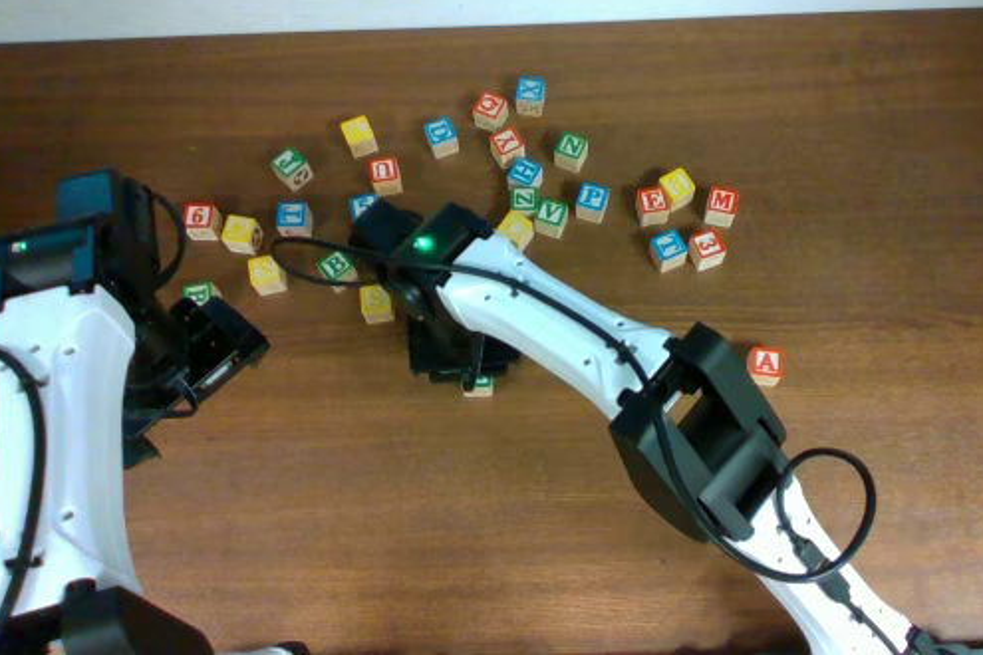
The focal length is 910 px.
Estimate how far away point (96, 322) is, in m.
0.495
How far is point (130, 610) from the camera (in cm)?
40.8
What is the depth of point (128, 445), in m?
0.679
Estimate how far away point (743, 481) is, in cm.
58.2
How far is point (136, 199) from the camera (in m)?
0.631
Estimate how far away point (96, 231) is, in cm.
52.1
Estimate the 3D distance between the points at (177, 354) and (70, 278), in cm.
14.7
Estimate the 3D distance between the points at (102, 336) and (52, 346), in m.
0.026
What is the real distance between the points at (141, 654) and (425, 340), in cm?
44.5
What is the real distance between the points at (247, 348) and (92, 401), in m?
0.237
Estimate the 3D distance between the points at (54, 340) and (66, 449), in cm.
6.7
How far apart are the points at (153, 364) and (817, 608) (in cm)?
49.2
